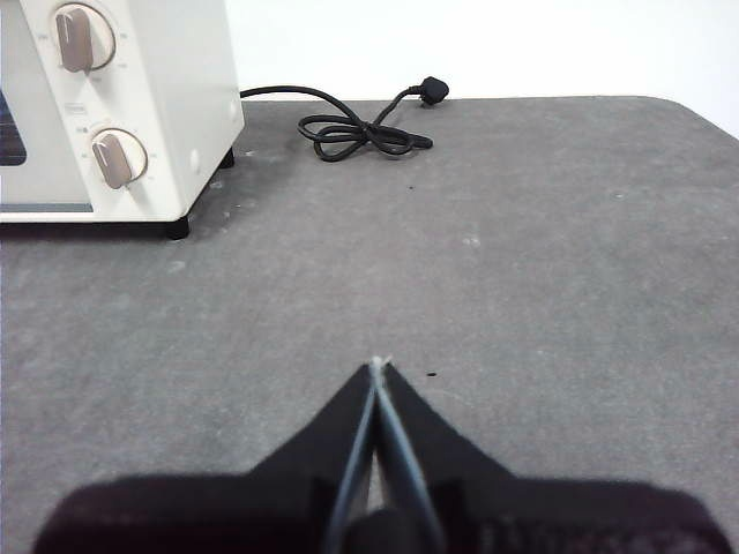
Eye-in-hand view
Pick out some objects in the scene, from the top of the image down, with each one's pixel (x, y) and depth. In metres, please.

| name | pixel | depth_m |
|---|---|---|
| white toaster oven | [114, 110] | 0.331 |
| black power cord | [393, 141] | 0.560 |

